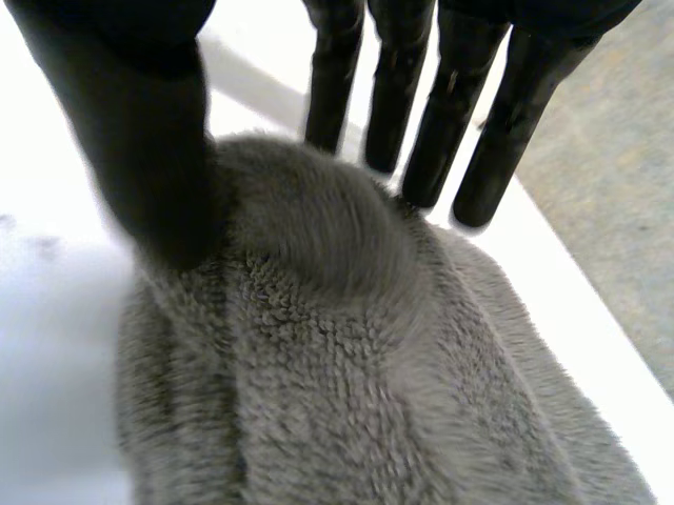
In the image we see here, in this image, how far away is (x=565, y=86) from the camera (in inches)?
28.74

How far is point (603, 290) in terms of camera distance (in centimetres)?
60.2

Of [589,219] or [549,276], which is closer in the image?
[549,276]

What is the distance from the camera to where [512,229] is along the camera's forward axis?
1.714 ft

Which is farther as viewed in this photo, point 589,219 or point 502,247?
point 589,219

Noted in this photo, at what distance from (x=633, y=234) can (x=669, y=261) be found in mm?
59

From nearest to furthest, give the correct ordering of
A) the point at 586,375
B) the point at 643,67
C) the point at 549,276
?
1. the point at 586,375
2. the point at 549,276
3. the point at 643,67

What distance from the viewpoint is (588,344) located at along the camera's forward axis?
439mm

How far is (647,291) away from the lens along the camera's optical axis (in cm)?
56.1

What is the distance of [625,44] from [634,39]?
1.3 cm

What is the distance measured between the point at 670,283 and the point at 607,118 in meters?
0.281

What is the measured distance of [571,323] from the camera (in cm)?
44.5

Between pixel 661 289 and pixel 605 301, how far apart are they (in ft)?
0.227

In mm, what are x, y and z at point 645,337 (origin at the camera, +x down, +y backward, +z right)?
(118, -551, 418)

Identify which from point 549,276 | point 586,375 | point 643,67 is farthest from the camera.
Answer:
point 643,67

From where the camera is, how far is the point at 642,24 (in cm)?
65.4

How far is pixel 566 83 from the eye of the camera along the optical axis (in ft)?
2.396

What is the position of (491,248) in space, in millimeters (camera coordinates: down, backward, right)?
(0, -425, 162)

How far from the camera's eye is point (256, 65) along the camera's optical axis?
33.1 cm

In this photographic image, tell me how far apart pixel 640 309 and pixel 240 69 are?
592 millimetres

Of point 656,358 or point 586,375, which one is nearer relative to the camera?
point 586,375

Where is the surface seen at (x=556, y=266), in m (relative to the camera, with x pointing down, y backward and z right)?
(0.024, -0.551, 0.298)

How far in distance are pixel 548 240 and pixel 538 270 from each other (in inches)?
5.94
